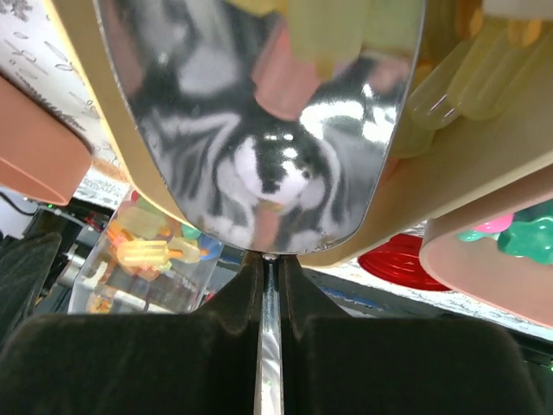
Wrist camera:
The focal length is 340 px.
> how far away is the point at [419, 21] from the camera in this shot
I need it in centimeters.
Depth: 6 cm.
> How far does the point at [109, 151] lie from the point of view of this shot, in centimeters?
That's 25 cm.
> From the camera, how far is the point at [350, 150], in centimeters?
Depth: 8 cm.
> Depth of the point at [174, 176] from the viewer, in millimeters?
Looks like 90 mm.
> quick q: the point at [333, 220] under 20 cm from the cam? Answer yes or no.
Yes
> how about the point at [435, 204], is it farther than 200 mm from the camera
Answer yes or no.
No
